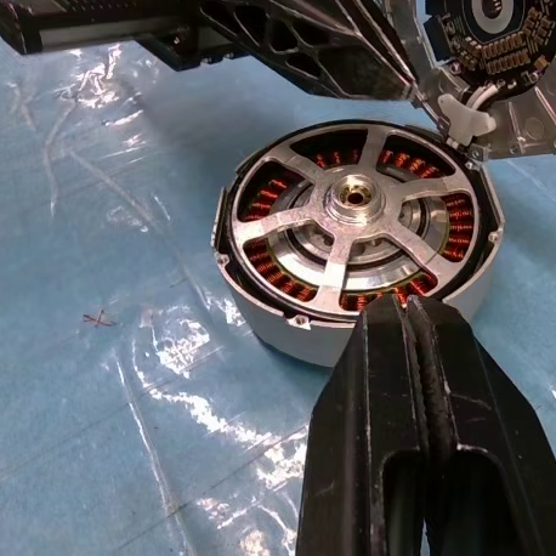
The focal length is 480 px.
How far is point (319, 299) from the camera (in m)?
0.136
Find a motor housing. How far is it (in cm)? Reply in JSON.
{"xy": [352, 247], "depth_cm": 14.5}
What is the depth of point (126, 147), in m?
0.258
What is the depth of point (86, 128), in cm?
27.2
